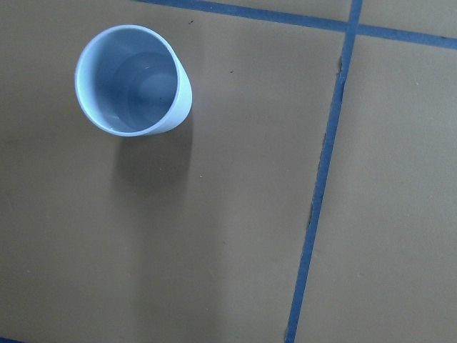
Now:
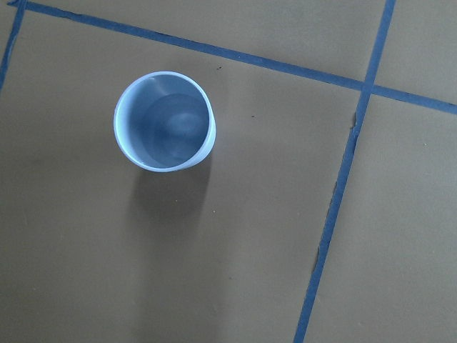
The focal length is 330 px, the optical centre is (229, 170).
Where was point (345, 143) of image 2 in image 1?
[332, 91]
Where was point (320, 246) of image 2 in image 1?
[313, 202]
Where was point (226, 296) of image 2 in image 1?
[222, 261]
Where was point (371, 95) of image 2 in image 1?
[356, 36]
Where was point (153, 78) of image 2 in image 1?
[114, 35]
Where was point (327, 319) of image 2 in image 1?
[326, 274]
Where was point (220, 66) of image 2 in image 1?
[191, 20]
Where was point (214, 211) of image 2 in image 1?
[201, 175]
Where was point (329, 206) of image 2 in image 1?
[320, 159]
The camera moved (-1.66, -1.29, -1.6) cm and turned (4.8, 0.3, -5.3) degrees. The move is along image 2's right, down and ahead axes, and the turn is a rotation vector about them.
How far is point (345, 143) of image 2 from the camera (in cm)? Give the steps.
Same point in image 1: (332, 91)
Lens distortion: small
Without the rotation = (332, 91) rotated by (-4.8, -0.3, 5.3) degrees = (334, 129)
Shift in y = 129 − 143 = -14 px
Pixels from centre = 129 − 170 = -41 px
Depth = (focal length × move down − pixels from centre × move ahead) / shift = (330 × (-1.29) − (-41) × (-1.6)) / (-14) = (-425.7 − 65.6) / (-14) = -491.3 / (-14) = 35.1 cm
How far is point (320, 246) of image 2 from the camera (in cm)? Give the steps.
Same point in image 1: (313, 202)
Lens distortion: small
Without the rotation = (313, 202) rotated by (-4.8, -0.3, 5.3) degrees = (308, 238)
Shift in x = 308 − 320 = -12 px
Pixels from centre = 308 − 229 = 79 px
Depth = (focal length × move right − pixels from centre × move ahead) / shift = (330 × (-1.66) − 79 × (-1.6)) / (-12) = (-547.8 − (-126.4)) / (-12) = -421.4 / (-12) = 35.1 cm
